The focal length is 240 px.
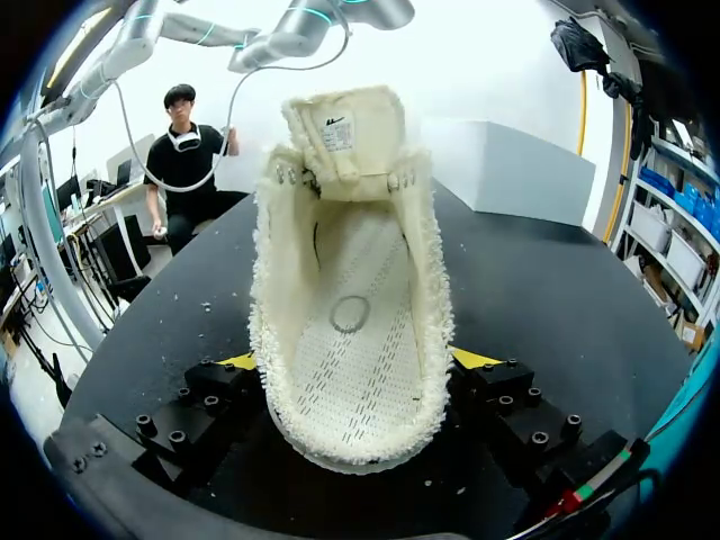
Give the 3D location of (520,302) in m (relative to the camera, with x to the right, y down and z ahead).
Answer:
(0.130, 0.029, 0.159)

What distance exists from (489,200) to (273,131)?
1583mm

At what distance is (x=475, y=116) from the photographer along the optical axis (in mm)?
1225

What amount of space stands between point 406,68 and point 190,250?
5.271 feet

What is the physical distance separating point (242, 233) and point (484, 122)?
355mm

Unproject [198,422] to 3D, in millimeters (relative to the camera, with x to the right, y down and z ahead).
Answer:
(-46, 44, 45)

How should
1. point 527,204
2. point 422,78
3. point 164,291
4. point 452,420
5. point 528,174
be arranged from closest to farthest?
1. point 452,420
2. point 164,291
3. point 528,174
4. point 527,204
5. point 422,78

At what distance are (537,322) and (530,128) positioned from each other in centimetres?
185.1

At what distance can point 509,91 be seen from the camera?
41.87 inches

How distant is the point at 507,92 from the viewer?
3.513ft

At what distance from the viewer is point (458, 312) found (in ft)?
0.504

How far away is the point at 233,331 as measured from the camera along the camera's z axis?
5.29 inches

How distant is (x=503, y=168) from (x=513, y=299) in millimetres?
232

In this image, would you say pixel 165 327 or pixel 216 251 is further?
pixel 216 251

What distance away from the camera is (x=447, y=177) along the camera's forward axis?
1.404ft

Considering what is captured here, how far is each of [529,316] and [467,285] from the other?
0.059m

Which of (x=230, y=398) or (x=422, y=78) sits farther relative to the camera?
(x=422, y=78)

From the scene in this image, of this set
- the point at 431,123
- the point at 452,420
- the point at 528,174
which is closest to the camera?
the point at 452,420

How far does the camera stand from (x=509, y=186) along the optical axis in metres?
0.301

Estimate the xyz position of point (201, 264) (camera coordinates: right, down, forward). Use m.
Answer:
(-0.156, -0.002, 0.197)

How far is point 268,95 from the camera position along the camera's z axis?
1227 millimetres

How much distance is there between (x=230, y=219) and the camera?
29.2 centimetres

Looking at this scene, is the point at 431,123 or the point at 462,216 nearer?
the point at 462,216
